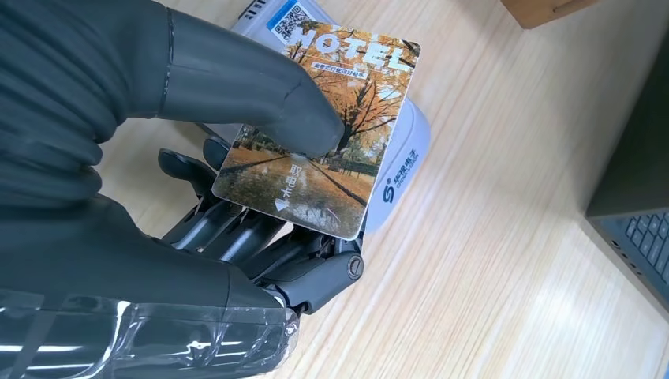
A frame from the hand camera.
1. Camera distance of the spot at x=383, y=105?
Roughly 5.5 inches
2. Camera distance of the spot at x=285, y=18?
Roughly 8.7 inches
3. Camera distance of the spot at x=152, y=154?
Roughly 8.4 inches
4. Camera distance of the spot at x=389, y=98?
Roughly 5.5 inches
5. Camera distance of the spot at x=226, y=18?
Roughly 9.1 inches
